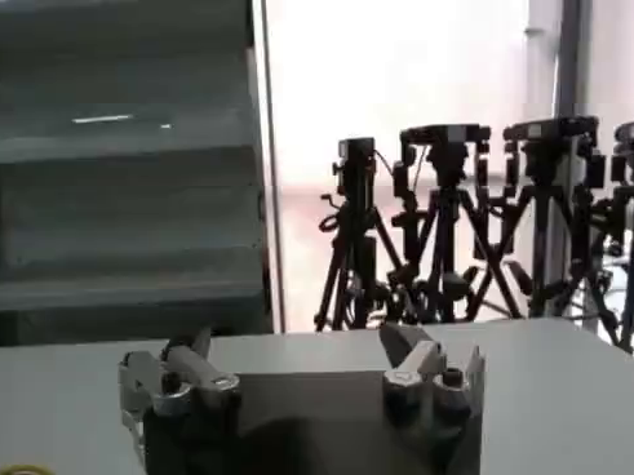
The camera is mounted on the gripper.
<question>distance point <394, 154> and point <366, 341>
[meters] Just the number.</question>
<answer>1.11</answer>
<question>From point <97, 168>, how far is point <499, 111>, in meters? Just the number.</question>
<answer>1.39</answer>
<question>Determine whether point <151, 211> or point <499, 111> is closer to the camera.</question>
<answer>point <151, 211></answer>
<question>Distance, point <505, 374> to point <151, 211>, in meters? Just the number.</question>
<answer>1.17</answer>
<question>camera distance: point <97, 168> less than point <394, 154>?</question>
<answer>Yes</answer>
